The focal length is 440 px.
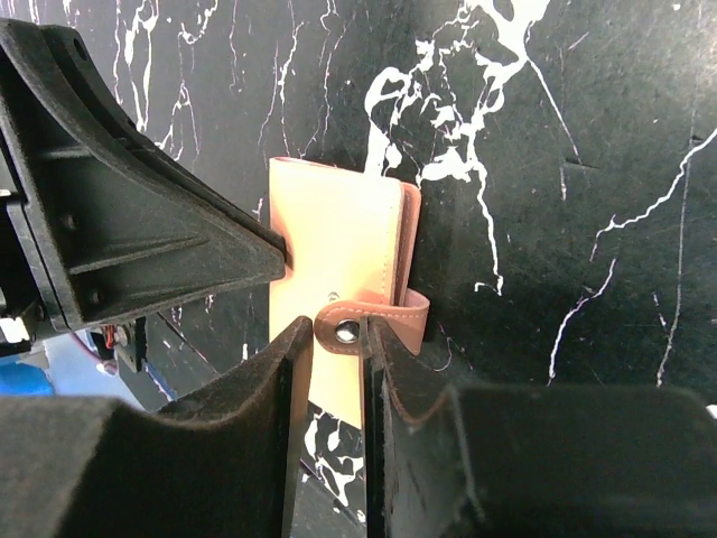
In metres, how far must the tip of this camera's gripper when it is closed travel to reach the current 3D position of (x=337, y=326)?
0.004

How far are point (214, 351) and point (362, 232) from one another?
0.181 meters

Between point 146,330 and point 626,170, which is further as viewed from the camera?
point 146,330

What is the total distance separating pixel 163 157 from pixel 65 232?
1.86 inches

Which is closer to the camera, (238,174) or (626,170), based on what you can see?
(626,170)

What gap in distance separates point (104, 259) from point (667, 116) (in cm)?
17.7

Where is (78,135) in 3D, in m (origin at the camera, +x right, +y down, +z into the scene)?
(-0.087, -0.043, 0.136)

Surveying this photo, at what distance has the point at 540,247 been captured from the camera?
0.138 metres

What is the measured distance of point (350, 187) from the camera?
16.7cm

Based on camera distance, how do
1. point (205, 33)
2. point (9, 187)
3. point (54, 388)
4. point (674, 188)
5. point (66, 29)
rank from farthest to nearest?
point (54, 388) > point (205, 33) > point (66, 29) > point (9, 187) > point (674, 188)

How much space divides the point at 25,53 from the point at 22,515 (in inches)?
5.64

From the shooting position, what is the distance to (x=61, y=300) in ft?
0.496

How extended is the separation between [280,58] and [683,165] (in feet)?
0.523

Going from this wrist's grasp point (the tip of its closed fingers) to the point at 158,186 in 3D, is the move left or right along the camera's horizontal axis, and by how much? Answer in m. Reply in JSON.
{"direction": "left", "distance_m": 0.063}

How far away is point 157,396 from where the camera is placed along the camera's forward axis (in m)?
0.392

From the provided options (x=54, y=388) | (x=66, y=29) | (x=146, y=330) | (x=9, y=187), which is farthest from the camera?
(x=54, y=388)

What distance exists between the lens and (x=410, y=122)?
6.24 inches

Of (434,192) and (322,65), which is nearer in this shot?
(434,192)

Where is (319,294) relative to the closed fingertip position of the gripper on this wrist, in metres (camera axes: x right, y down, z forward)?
(-0.009, -0.008, 0.038)

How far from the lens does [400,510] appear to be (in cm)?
6.4

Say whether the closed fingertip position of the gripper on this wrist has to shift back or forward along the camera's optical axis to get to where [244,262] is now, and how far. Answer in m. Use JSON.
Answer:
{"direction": "forward", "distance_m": 0.031}

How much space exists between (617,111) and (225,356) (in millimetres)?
256

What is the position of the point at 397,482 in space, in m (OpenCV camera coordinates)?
(0.005, 0.029, 0.060)

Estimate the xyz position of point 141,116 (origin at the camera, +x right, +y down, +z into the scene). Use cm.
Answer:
(-14.6, -10.6, 29.4)

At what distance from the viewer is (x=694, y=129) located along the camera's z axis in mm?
106

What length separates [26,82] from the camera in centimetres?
12.5

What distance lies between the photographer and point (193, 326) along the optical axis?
0.314 m
